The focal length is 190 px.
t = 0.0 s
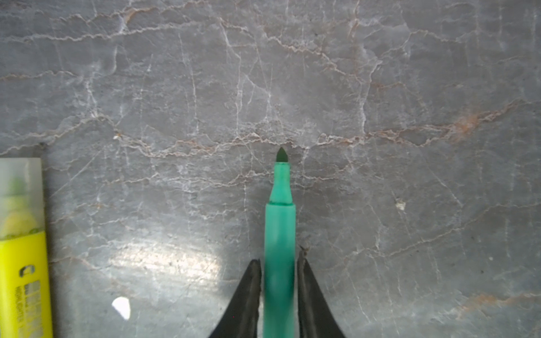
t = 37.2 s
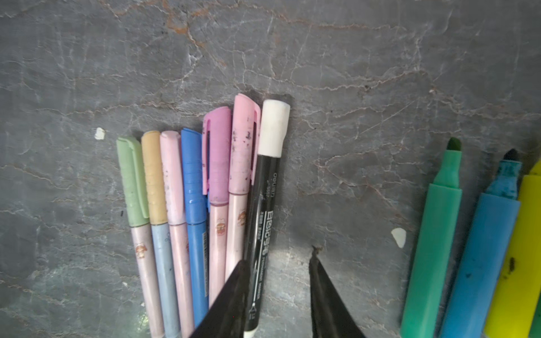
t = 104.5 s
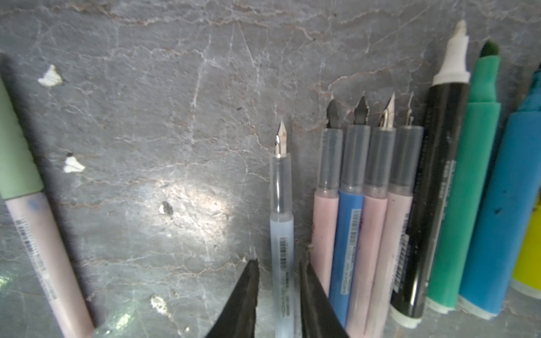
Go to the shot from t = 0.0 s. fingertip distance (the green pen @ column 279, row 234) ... 0.02 m
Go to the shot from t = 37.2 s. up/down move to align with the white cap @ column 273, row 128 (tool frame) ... up by 0.05 m
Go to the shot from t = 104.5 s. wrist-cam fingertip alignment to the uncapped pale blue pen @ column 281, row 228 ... right by 0.00 m, up by 0.02 m
